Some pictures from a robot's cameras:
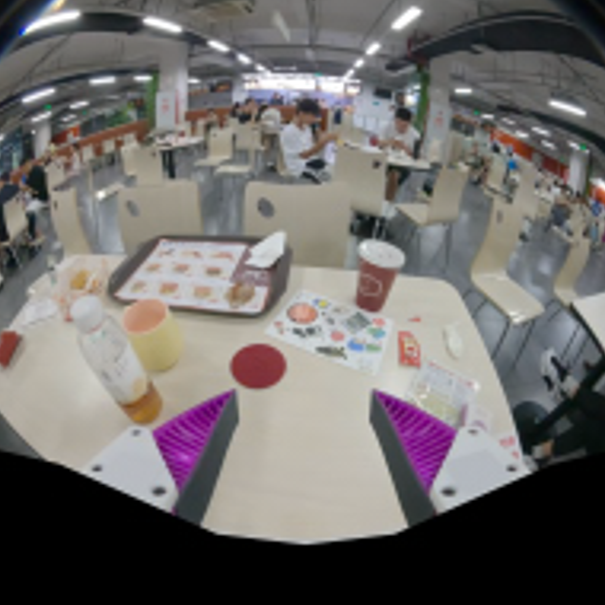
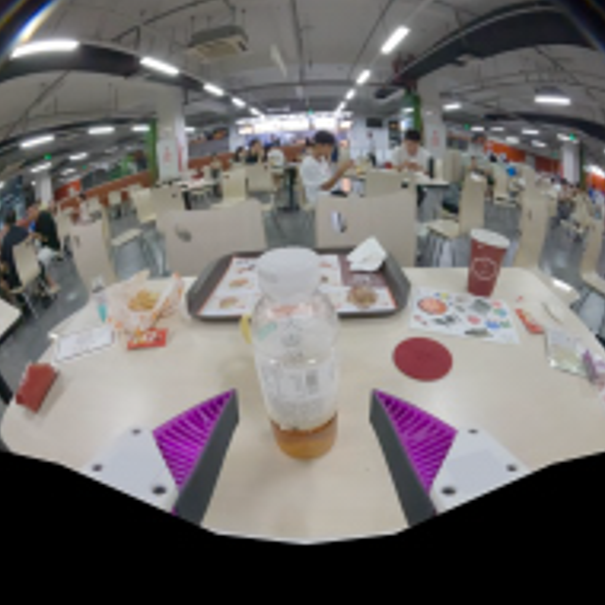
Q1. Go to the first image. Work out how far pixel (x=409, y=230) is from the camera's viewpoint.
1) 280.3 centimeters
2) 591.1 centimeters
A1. 1) 280.3 centimeters

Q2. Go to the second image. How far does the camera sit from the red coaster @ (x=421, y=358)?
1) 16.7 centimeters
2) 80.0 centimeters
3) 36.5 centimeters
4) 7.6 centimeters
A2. 3) 36.5 centimeters

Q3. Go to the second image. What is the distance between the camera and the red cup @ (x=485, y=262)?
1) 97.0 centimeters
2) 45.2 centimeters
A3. 2) 45.2 centimeters

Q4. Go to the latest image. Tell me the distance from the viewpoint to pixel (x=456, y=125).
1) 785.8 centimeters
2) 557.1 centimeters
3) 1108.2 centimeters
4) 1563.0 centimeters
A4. 2) 557.1 centimeters

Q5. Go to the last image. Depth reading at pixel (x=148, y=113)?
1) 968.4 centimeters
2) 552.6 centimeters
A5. 2) 552.6 centimeters

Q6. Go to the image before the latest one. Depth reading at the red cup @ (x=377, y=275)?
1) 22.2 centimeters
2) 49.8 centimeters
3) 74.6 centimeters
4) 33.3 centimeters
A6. 2) 49.8 centimeters

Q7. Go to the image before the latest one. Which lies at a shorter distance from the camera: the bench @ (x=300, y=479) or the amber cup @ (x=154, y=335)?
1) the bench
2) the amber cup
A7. 1) the bench

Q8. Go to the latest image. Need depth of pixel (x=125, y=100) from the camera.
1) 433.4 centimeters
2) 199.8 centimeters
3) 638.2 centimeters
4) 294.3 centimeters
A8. 1) 433.4 centimeters

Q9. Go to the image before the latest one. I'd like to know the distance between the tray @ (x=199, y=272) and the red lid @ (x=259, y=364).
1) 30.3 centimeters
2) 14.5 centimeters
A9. 1) 30.3 centimeters

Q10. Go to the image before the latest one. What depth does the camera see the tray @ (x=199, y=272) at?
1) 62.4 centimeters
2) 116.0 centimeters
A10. 1) 62.4 centimeters

